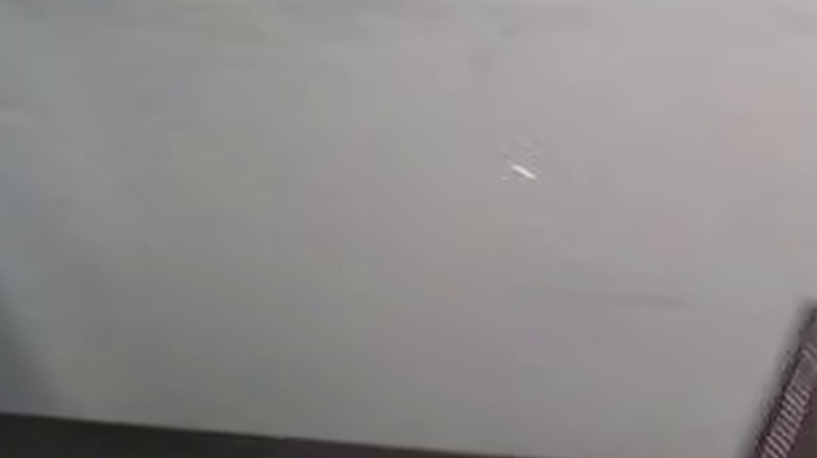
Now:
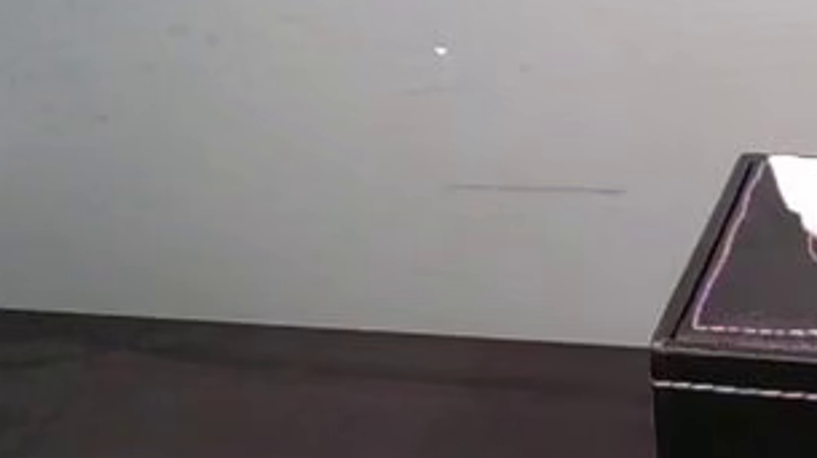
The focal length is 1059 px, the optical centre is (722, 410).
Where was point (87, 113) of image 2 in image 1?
[195, 224]
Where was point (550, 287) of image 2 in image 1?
[621, 391]
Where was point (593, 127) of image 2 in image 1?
[665, 242]
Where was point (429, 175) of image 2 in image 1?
[509, 284]
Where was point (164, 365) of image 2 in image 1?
out of view
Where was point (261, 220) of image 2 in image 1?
[350, 324]
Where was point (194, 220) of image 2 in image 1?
[287, 323]
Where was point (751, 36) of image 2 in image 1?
out of view
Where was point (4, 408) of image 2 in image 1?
out of view
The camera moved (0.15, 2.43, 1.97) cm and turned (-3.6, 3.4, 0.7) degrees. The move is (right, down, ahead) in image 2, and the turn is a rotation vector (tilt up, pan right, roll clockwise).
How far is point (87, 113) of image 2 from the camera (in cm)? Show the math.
In image 1: (195, 224)
Lens distortion: too large to triangulate
Depth ≈ 71.5 cm
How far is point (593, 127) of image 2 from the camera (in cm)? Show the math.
In image 1: (665, 242)
Lens distortion: small
With the camera's turn undone = (665, 242) rotated by (3.6, -3.4, -0.7) degrees = (598, 173)
Disparity in y = 173 - 127 = 46 px
Pixels from centre = 173 - 410 = -237 px
Depth = (focal length * move down - pixels from centre * move ahead) / disparity = (1059 * 2.43 - (-237) * 1.97) / 46 = (2573.37 - (-466.89)) / 46 = 3040.26 / 46 = 66.1 cm
